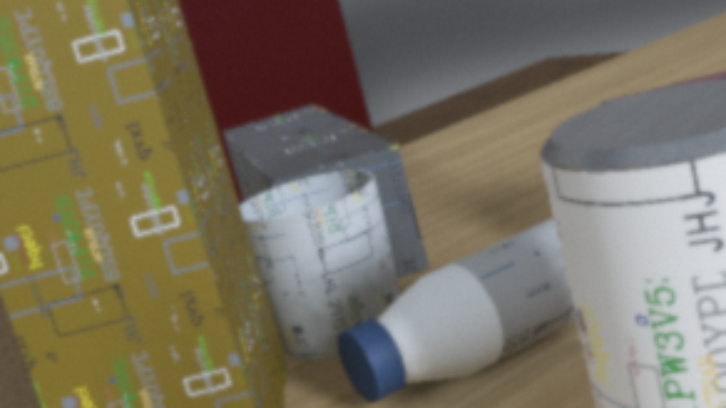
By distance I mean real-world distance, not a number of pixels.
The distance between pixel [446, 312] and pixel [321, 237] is 3.2 inches.
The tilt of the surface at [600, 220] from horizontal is 90 degrees.
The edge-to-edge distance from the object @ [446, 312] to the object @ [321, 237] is 1.6 inches.
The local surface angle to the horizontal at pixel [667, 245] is 90 degrees.
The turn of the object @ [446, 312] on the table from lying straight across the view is 29 degrees.
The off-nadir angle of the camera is 76 degrees.
